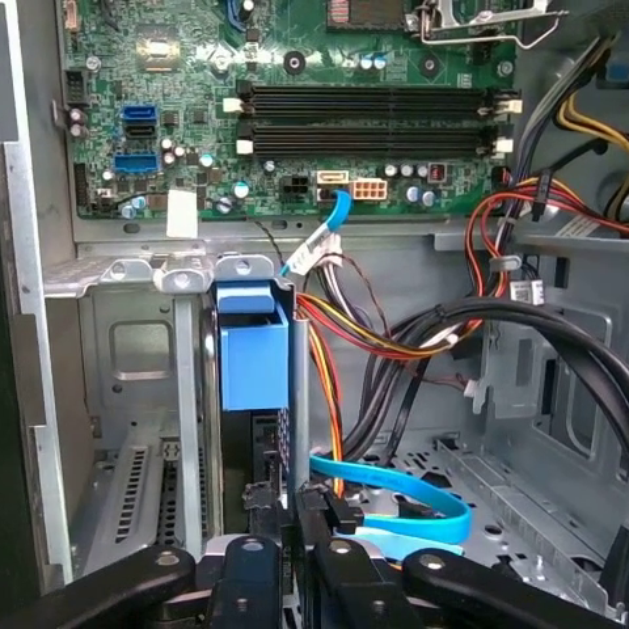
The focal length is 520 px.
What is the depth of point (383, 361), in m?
0.277
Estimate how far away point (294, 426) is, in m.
0.174
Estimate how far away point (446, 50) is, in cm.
28.6
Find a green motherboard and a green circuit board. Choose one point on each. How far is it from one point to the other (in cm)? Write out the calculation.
Green motherboard: pixel (160, 121), depth ≈ 27.9 cm
Green circuit board: pixel (172, 55), depth ≈ 27.4 cm
Offset across the image ≈ 3.4 cm
Depth offset = 27.9 - 27.4 = 0.5 cm
Distance = √(offset across the image² + depth offset²) = √(3.4² + 0.5²) = 3.4 cm
